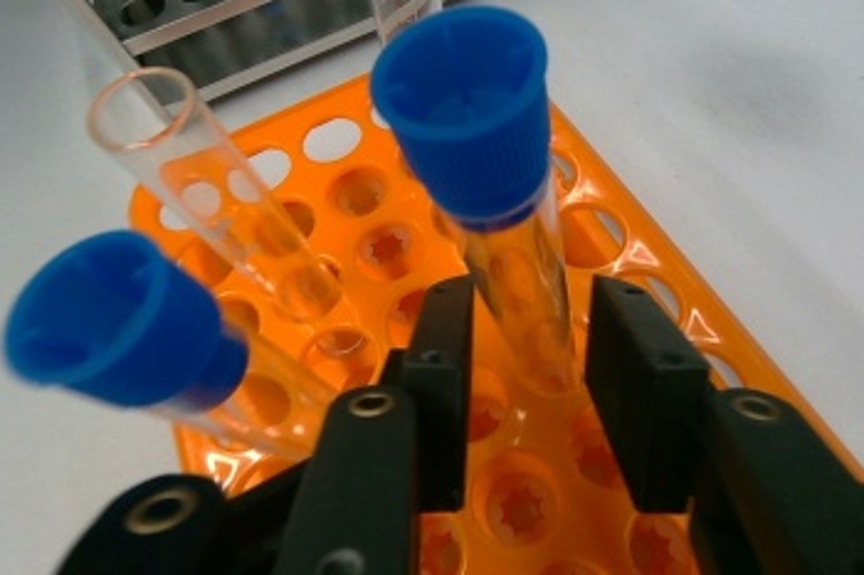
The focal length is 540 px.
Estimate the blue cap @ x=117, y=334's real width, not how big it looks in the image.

0.6 in

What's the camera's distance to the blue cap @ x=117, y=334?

Depth: 2.0 in.

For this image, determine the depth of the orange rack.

Depth: 4.2 in.

